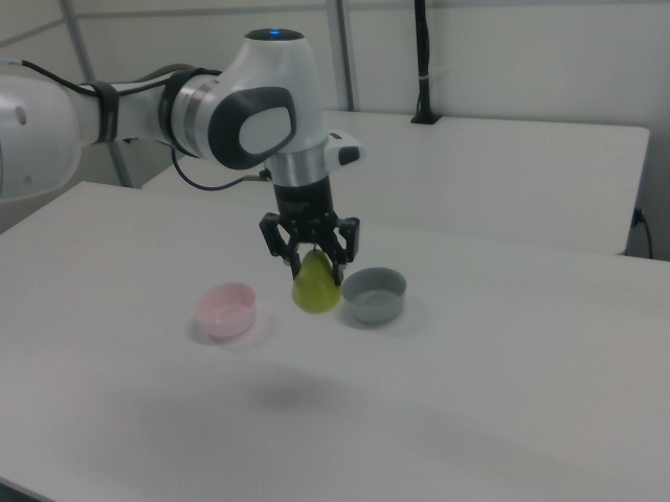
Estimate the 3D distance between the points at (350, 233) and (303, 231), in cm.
6.8
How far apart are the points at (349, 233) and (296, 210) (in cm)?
7.9
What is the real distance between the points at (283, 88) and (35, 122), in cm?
27.6
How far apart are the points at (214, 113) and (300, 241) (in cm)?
26.2
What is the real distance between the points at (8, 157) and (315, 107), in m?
0.350
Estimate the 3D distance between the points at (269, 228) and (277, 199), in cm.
6.7
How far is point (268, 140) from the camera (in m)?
0.703
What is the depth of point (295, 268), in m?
0.918
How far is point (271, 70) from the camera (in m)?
0.700
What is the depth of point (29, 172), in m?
0.534
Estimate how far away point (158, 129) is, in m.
0.744
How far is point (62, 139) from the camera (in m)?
0.547
